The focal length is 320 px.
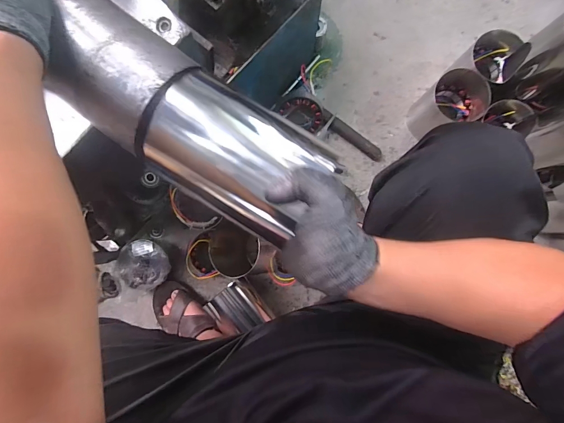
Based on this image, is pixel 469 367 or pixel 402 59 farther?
pixel 402 59

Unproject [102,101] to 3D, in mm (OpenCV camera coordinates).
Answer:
(-165, -101, 294)

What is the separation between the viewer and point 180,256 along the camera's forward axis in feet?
2.754

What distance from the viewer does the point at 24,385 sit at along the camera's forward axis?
15.7 cm

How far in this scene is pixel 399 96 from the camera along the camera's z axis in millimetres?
859

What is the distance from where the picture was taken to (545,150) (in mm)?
642

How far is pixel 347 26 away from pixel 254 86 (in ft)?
1.267

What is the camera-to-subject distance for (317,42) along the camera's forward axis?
843 millimetres

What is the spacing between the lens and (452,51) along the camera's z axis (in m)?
0.881

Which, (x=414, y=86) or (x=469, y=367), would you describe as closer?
(x=469, y=367)

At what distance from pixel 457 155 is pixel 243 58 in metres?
0.425

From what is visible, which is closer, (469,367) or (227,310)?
(469,367)

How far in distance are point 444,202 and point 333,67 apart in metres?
0.626

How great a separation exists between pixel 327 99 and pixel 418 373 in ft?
2.385

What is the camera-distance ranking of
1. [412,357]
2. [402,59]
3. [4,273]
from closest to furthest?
1. [4,273]
2. [412,357]
3. [402,59]

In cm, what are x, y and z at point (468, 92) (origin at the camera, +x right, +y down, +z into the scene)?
(43.5, -27.7, 74.9)

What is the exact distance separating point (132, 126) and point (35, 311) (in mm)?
185

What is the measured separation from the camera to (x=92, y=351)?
0.204m

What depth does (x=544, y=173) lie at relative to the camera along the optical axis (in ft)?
2.307

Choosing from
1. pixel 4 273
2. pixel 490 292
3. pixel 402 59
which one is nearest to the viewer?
pixel 4 273

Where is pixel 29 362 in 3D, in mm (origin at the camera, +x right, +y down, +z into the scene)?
(-127, 76, 161)

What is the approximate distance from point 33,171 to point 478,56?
901mm

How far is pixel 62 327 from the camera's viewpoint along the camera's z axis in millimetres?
182
